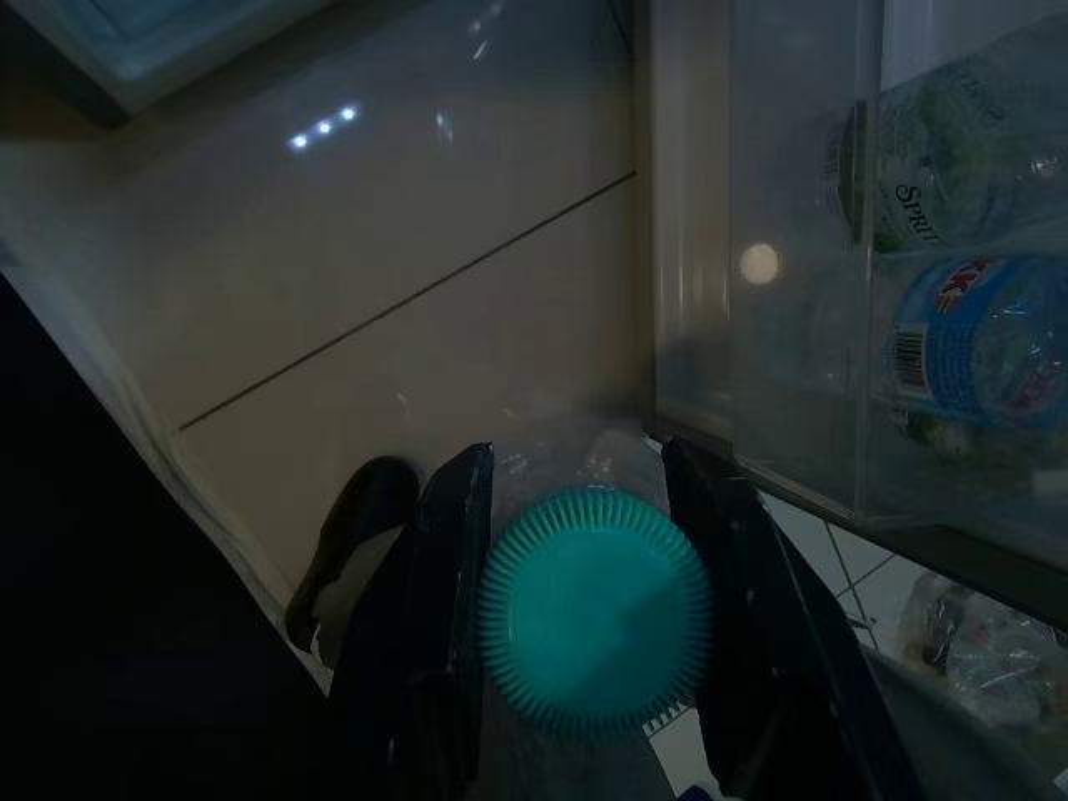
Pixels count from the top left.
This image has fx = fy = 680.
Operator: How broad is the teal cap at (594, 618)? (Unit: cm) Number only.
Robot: 2.7
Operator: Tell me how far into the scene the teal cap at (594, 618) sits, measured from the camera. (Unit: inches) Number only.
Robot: 3.1
